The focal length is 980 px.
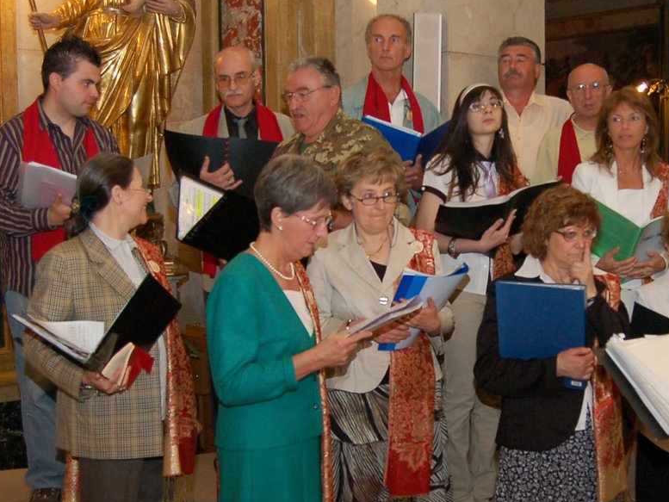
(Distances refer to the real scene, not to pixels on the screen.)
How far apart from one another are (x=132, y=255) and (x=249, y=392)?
2.58 ft

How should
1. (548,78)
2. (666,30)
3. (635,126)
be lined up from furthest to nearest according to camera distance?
1. (548,78)
2. (666,30)
3. (635,126)

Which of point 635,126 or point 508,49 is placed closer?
point 635,126

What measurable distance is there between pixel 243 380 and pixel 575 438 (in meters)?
1.13

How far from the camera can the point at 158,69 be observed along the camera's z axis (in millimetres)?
6320

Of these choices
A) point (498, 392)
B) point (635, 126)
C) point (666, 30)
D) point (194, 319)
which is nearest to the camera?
point (498, 392)

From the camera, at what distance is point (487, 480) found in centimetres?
412

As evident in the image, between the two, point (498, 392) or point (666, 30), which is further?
point (666, 30)

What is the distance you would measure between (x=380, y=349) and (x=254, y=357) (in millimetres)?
644

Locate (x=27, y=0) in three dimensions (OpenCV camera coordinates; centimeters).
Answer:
(-189, -155, 643)

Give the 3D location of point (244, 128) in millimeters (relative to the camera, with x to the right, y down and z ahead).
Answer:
(-411, -571, 4703)

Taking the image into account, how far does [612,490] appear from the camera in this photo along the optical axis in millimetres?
3102

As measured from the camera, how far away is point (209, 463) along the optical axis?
4.83 m

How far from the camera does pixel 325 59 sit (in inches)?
160

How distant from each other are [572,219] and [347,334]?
88cm

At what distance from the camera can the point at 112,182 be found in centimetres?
319

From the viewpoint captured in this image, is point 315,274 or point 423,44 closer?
point 315,274

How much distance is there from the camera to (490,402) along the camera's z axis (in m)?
3.93

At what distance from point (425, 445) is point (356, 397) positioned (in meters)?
0.29

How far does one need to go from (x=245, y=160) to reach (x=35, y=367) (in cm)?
124

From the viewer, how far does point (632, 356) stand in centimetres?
245

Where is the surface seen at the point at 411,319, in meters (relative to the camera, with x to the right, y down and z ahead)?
(0.24, 0.21, 3.03)

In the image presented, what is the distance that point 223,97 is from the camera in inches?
183
